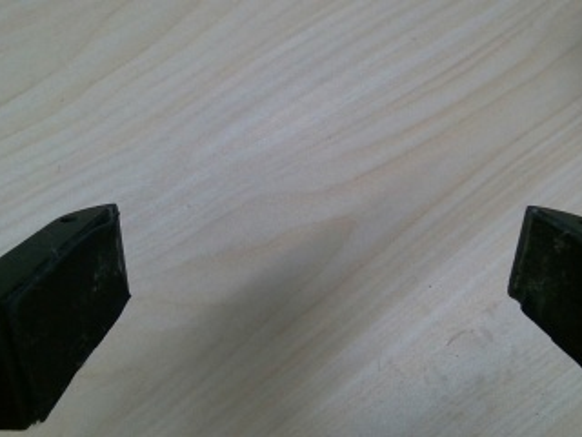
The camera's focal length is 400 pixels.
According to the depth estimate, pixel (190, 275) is 14.9 centimetres from the camera.
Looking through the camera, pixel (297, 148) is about 16.3 centimetres away.
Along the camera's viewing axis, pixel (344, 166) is 16.3 centimetres out.
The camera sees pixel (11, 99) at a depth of 15.9 centimetres.
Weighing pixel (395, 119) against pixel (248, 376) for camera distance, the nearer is pixel (248, 376).
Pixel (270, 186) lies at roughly 15.9 centimetres from the camera.
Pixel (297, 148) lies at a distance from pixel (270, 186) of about 2.0 centimetres.
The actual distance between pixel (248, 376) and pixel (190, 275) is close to 4.3 centimetres.
